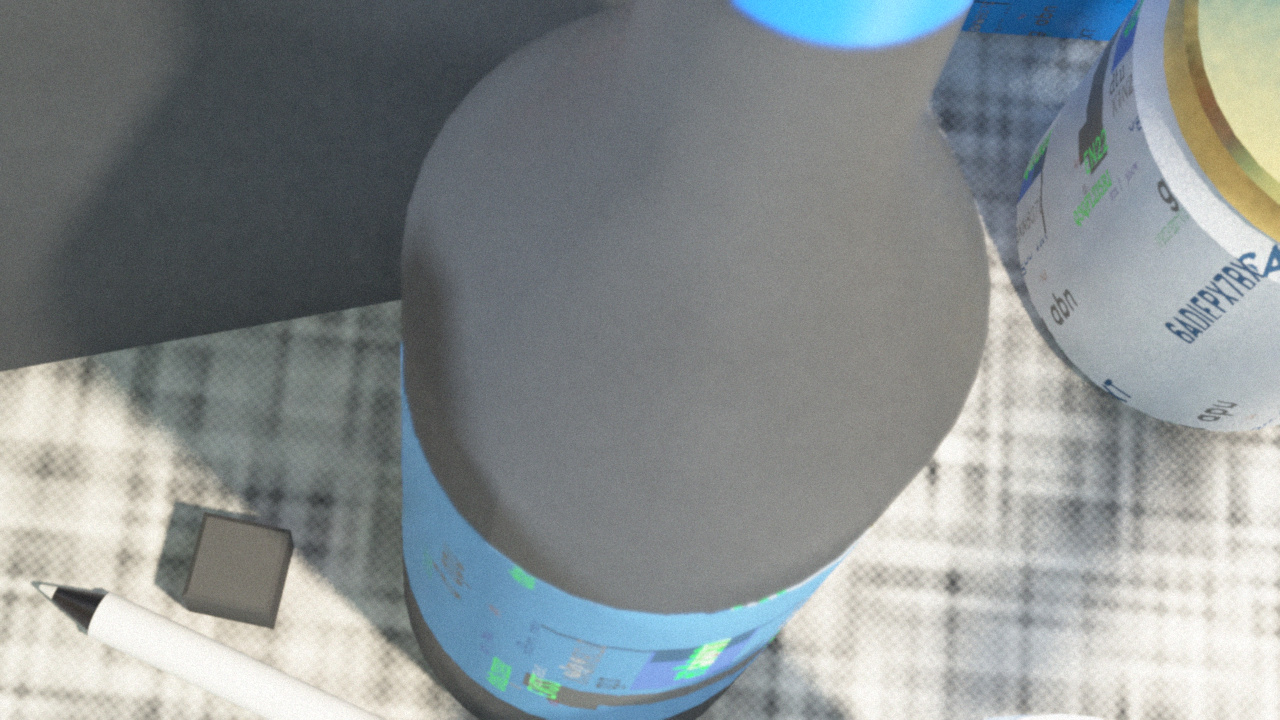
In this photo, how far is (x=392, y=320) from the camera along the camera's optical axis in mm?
472

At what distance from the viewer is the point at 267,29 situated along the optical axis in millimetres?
338

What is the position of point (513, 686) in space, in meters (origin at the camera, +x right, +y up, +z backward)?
(-0.022, -0.058, -0.392)

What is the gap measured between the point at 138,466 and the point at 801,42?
29.7 cm

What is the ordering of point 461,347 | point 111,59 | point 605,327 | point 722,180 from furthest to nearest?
point 111,59 → point 461,347 → point 605,327 → point 722,180

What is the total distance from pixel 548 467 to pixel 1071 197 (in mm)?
211

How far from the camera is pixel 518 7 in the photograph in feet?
1.151

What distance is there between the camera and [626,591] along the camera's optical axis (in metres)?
0.293

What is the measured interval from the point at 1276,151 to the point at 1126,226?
0.045 m

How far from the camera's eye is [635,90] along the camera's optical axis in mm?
219

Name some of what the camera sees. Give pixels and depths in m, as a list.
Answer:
- block (238, 570): 0.435 m

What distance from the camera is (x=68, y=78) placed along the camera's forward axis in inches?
13.35

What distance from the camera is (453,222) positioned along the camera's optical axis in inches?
10.50

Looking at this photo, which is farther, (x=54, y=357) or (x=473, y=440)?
(x=54, y=357)

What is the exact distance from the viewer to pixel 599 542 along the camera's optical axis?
0.272m

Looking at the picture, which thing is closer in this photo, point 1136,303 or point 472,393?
point 472,393

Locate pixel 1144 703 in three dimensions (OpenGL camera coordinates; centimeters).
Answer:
(10.6, -7.2, -46.4)

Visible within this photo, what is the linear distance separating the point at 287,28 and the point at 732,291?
0.130 metres
